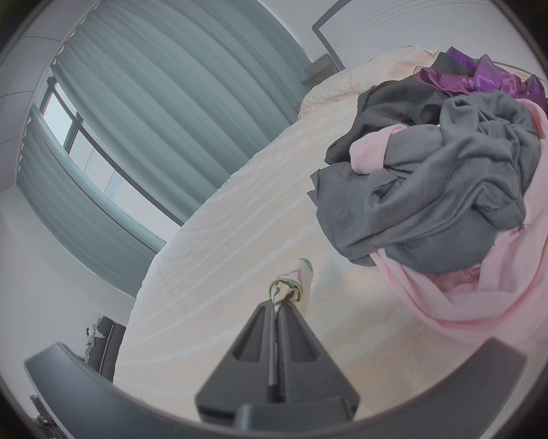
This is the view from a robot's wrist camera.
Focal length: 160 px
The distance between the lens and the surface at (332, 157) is 239 millimeters.
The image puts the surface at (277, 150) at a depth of 614 millimeters.
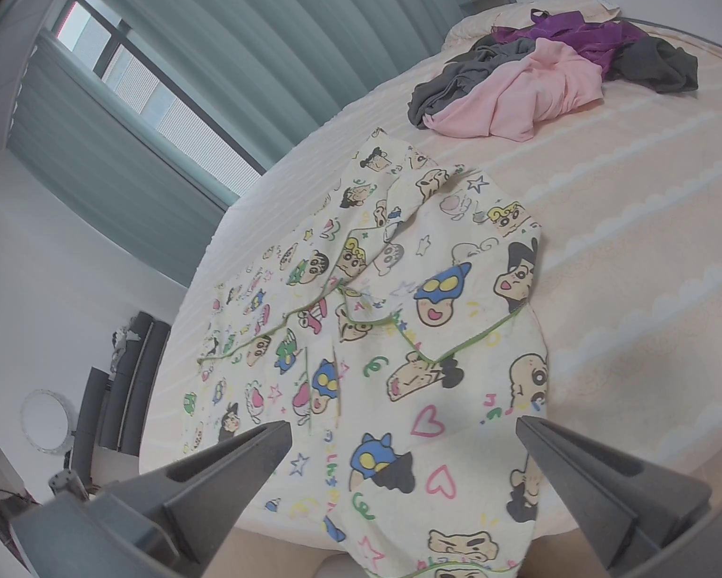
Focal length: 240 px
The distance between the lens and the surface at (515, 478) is 96 millimeters.
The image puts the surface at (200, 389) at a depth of 408 millimeters.
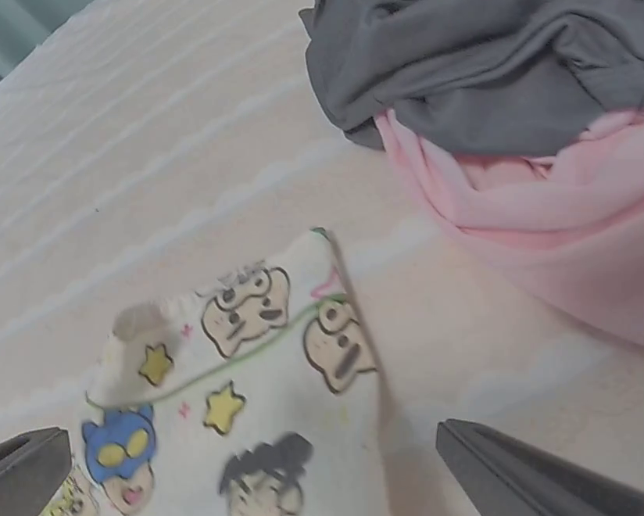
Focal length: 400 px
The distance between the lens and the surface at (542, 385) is 138 millimeters.
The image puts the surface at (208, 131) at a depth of 282 millimeters.
